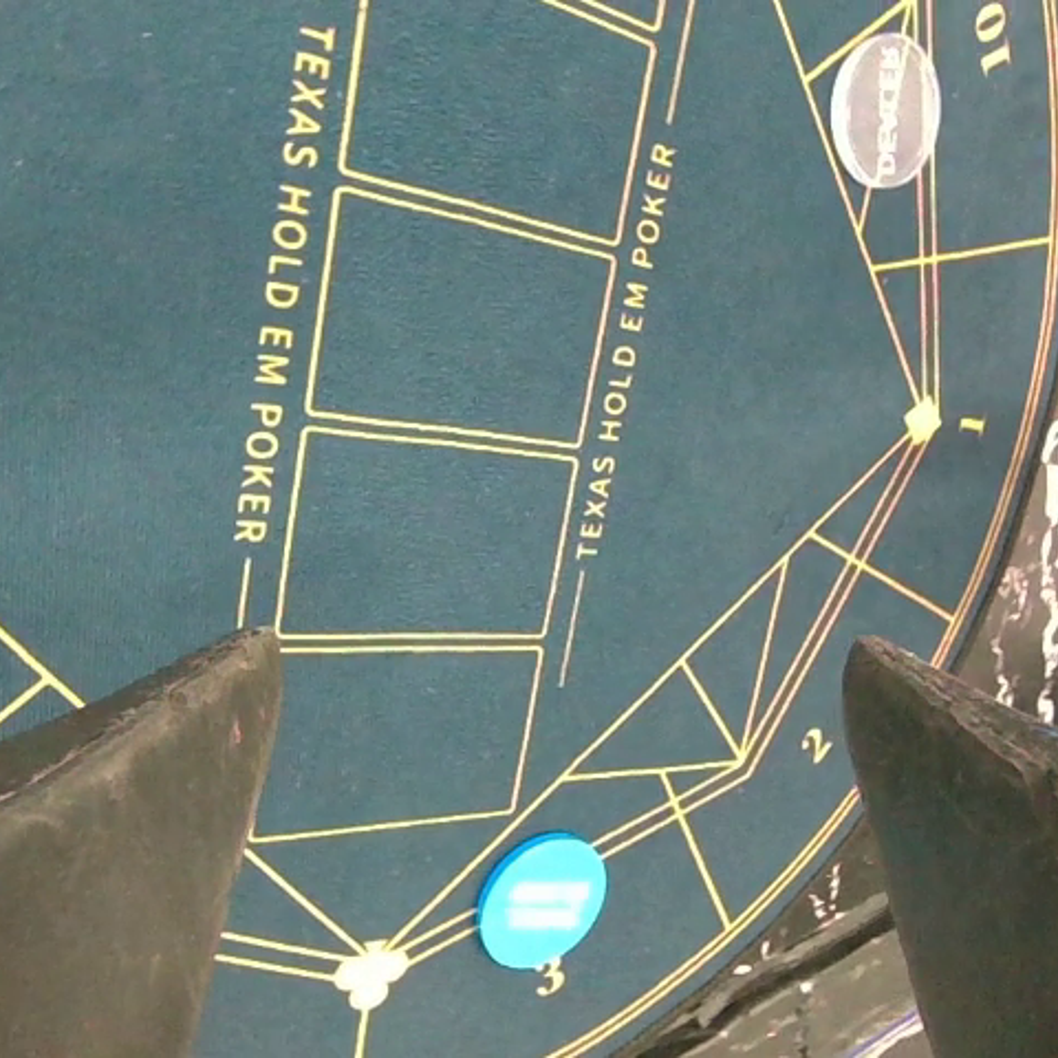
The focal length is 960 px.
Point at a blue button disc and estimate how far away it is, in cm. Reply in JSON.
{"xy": [545, 887], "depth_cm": 33.3}
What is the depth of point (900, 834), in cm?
12.4
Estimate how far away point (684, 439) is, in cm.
32.4
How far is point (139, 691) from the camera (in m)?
0.114
